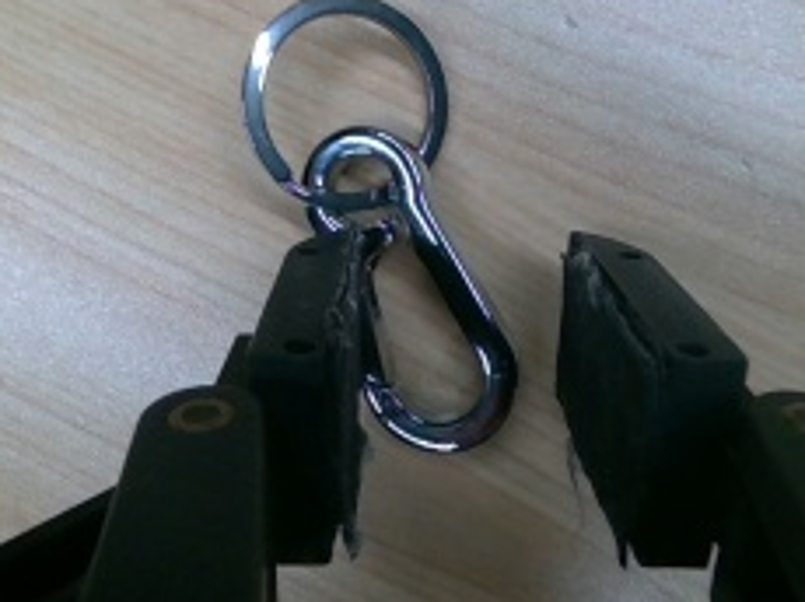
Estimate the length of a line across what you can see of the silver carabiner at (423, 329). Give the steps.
True span: about 5.0 cm
Opposite edges: (356, 126), (463, 448)
Apparent span = sqrt((463 - 356)^2 + (448 - 126)^2) = 339 px
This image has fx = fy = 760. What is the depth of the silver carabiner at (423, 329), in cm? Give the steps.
Distance from the camera = focal length * true span / apparent span = 760 * 5.0 / 339 = 11.2 cm
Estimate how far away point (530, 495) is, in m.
0.12
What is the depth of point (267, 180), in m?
0.11
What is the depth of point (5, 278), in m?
0.12
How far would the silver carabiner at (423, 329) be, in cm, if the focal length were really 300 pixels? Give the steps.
Distance from the camera = focal length * true span / apparent span = 300 * 5.0 / 339 = 4.4 cm
